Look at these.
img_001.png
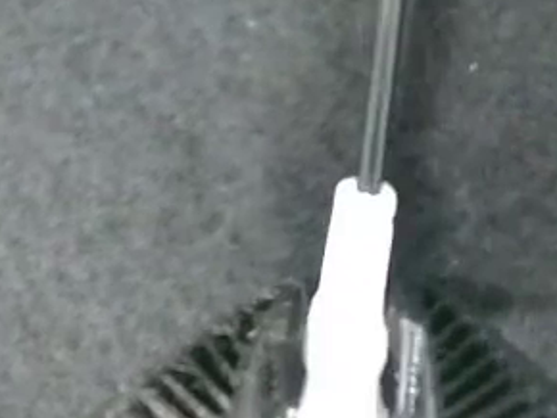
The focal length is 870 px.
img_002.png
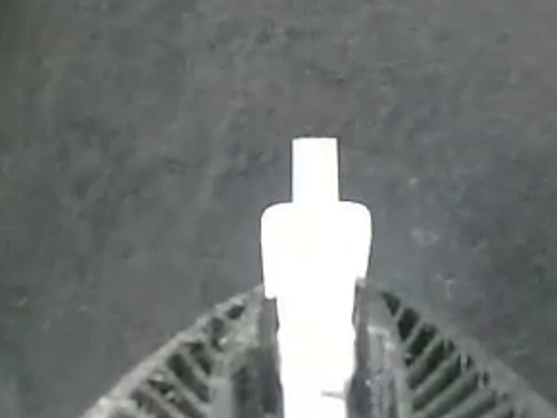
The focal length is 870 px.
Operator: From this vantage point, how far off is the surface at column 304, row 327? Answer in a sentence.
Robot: The distance from the camera to the surface at column 304, row 327 comes out to 12.7 cm.
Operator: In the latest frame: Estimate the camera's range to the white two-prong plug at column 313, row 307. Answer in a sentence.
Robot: From the lens, the white two-prong plug at column 313, row 307 is about 12.8 cm away.
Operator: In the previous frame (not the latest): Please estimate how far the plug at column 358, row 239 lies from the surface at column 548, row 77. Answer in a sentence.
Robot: The estimated distance from the surface at column 548, row 77 to the plug at column 358, row 239 is 3.1 cm.
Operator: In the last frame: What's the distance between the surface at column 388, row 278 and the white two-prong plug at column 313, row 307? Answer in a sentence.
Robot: The real-world distance between the surface at column 388, row 278 and the white two-prong plug at column 313, row 307 is approximately 6.2 cm.
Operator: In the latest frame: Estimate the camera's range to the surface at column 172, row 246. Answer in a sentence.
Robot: The distance from the camera to the surface at column 172, row 246 is 19.1 cm.
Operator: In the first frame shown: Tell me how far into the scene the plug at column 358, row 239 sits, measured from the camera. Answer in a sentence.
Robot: Seen from the camera, the plug at column 358, row 239 lies at a depth of 11.3 cm.
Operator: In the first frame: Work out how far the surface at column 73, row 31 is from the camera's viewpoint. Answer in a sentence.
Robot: The camera is separated from the surface at column 73, row 31 by 11.3 cm.
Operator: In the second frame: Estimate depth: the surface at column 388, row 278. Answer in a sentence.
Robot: The distance from the camera to the surface at column 388, row 278 comes out to 18.6 cm.
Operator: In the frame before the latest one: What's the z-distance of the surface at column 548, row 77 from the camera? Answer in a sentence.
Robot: The surface at column 548, row 77 is at a depth of 10.3 cm.
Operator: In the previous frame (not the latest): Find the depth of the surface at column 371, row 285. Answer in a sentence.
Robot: The z-distance from the camera to the surface at column 371, row 285 is 11.3 cm.
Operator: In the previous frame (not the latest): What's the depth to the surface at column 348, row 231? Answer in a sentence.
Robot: From the lens, the surface at column 348, row 231 is about 11.3 cm away.
